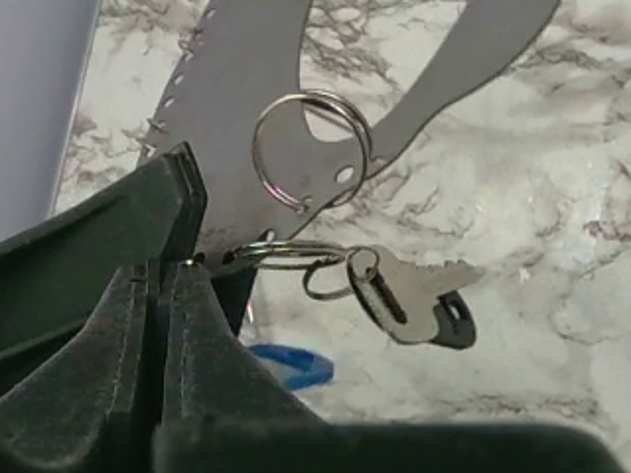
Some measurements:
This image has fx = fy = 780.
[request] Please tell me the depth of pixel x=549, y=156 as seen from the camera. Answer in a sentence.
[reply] Its depth is about 0.470 m.
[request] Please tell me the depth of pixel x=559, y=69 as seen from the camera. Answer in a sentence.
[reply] Its depth is about 0.472 m.
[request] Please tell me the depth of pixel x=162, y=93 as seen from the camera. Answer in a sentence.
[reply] Its depth is about 0.650 m.
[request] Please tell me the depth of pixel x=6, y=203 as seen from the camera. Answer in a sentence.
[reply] Its depth is about 0.781 m.
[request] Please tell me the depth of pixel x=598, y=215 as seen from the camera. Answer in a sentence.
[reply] Its depth is about 0.450 m.
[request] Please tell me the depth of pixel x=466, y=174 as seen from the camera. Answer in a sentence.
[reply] Its depth is about 0.499 m.
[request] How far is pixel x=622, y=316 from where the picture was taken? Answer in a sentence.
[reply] I'd estimate 0.437 m.
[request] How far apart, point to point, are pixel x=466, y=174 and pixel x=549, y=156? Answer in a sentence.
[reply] I'd say 0.051 m.
